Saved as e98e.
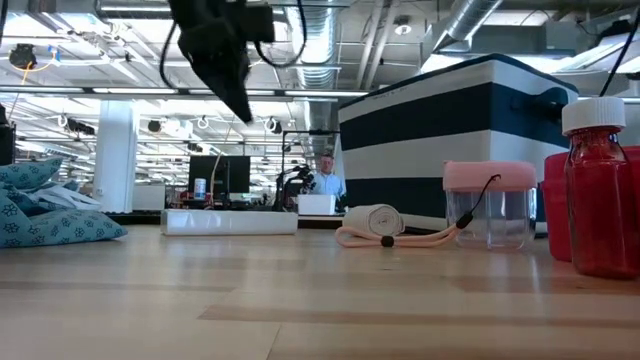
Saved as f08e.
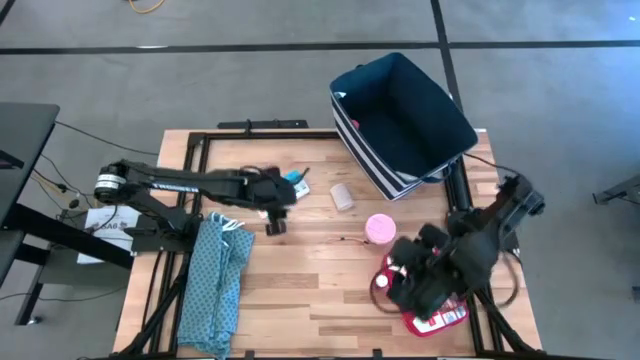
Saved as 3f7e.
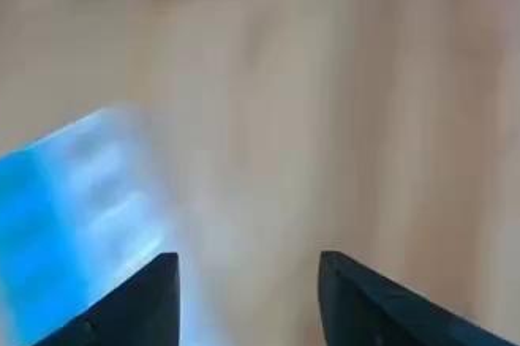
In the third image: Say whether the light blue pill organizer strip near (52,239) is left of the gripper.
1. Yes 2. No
1. Yes

